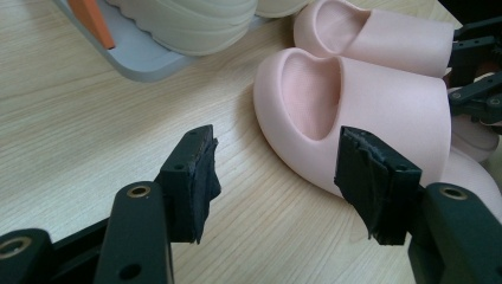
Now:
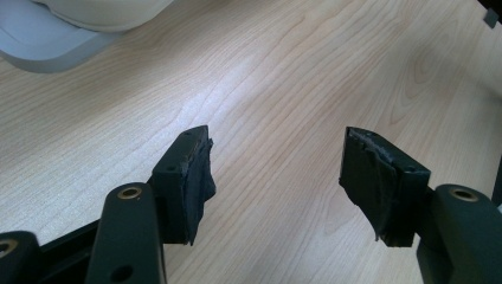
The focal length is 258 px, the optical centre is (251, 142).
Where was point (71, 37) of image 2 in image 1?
[164, 57]
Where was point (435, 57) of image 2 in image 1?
hidden
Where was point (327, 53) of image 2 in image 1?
hidden
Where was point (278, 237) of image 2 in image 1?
[310, 237]
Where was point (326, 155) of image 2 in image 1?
hidden
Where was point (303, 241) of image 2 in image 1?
[331, 245]
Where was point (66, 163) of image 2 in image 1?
[150, 152]
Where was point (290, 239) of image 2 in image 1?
[320, 241]
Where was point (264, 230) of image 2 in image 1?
[299, 229]
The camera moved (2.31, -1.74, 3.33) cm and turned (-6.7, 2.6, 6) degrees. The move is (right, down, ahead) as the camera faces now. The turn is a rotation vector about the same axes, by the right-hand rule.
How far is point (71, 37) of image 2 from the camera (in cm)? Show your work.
In image 1: (164, 57)
Lens distortion: small
Without the rotation = (164, 57) rotated by (6.7, -2.6, -6) degrees = (136, 31)
Parallax in x = 136 - 71 = 65 px
Pixels from centre = 136 - 251 = -115 px
Depth = (focal length * move right - pixels from centre * move ahead) / parallax = (258 * 2.31 - (-115) * 3.33) / 65 = (595.98 - (-382.95)) / 65 = 978.93 / 65 = 15.1 cm
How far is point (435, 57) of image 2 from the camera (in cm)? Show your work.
In image 1: hidden, so can't triangulate
Estimated depth ~ 30.5 cm
